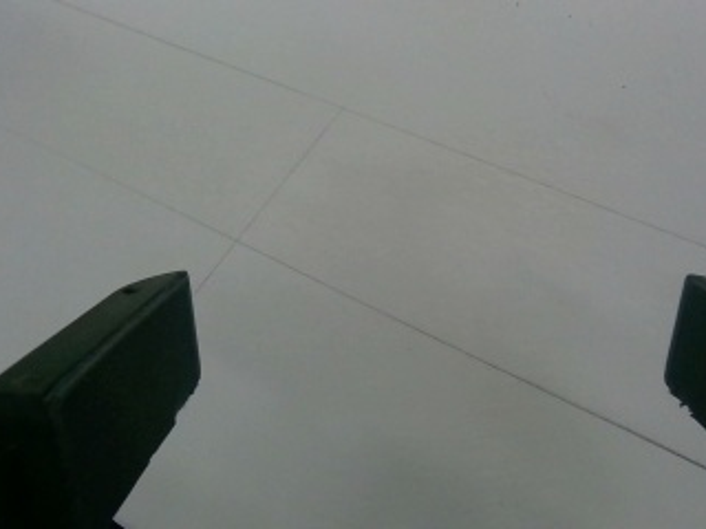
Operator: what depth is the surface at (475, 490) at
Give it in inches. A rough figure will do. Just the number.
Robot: 6
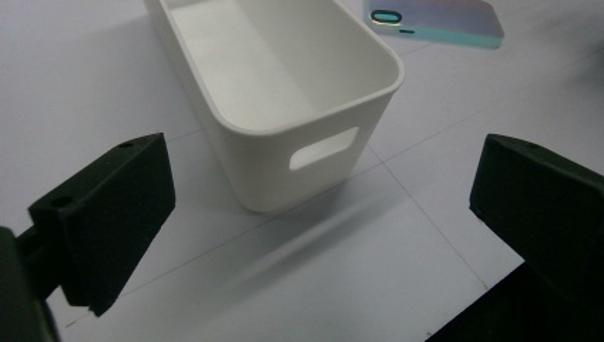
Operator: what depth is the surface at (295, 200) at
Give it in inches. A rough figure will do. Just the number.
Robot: 8
